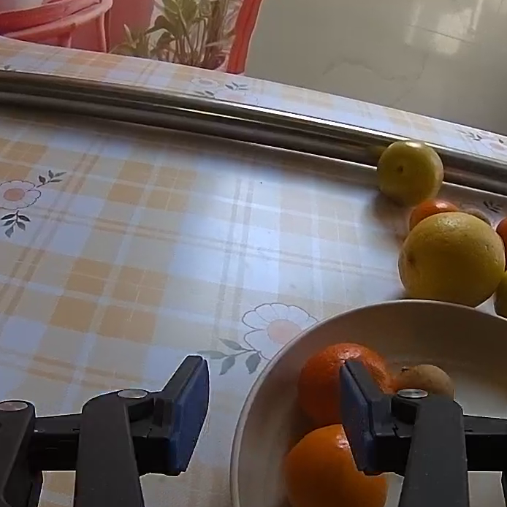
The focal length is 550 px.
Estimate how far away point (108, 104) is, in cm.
38.0
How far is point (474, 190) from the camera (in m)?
0.419
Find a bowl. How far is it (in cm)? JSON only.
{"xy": [497, 364], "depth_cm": 25.1}
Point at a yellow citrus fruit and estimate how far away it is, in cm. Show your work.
Position in the image: (408, 166)
Edge pixels: (378, 173), (443, 173)
Span in pixels = 443 − 378 = 65 px
True span ≈ 4.5 cm
Depth = focal length × true span ÷ span in pixels = 550 × 4.5 ÷ 65 = 38.1 cm
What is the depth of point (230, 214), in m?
0.329
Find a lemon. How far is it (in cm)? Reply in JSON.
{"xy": [453, 256], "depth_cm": 26.6}
